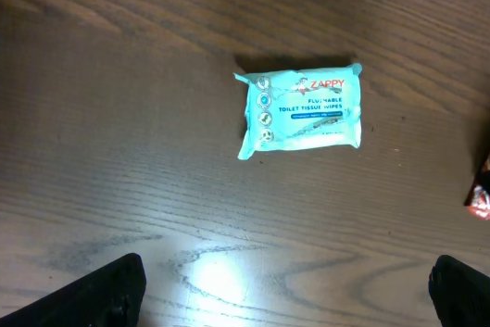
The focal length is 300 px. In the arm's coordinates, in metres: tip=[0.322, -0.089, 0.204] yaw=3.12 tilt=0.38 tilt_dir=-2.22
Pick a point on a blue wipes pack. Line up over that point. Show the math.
Blue wipes pack: pixel (300, 108)
Where the gripper would land: (235, 168)
Offset right in the picture ~ 0.057 m
Offset up in the picture ~ 0.059 m
Picture right, in the arm's axes = (cos(yaw), sin(yaw)) = (cos(3.12), sin(3.12)) = (-1.000, 0.022)
Picture up, in the arm's axes = (-sin(yaw), cos(yaw)) = (-0.022, -1.000)
Move = offset right * picture right + offset up * picture up = 0.057 * (-1.000, 0.022) + 0.059 * (-0.022, -1.000) = (-0.058, -0.058) m
New position = tip + move = (0.322, -0.089) + (-0.058, -0.058) = (0.264, -0.147) m
Distance to move = sqrt((-0.058)**2 + (-0.058)**2) = 0.082 m
Lined up before the move (within 0.02 m)? 0.082 >= 0.02, so no
